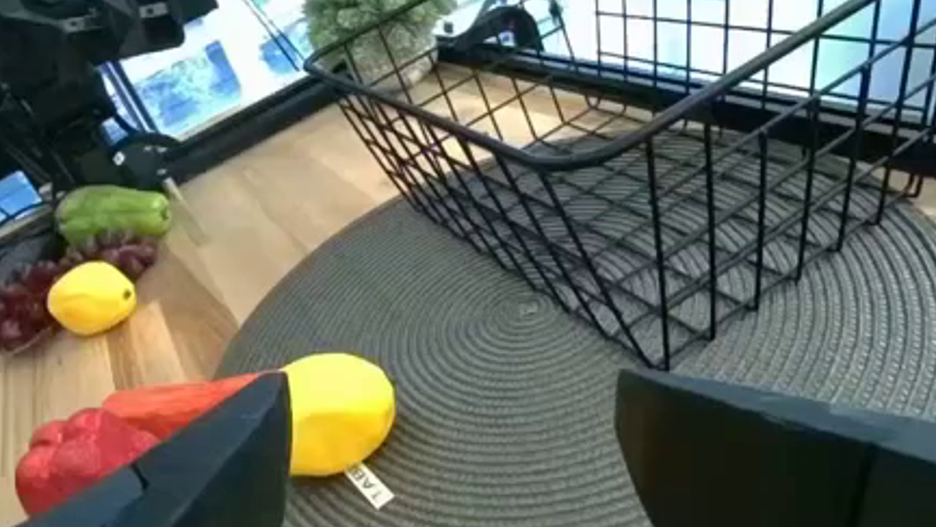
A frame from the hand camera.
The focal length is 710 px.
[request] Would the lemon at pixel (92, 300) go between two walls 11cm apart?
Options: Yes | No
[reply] Yes
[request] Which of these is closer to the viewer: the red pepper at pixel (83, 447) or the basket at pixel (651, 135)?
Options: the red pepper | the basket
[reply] the basket
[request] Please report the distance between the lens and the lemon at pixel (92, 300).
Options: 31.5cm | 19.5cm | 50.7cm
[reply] 50.7cm
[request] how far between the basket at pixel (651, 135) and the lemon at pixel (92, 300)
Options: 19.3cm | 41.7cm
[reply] 41.7cm
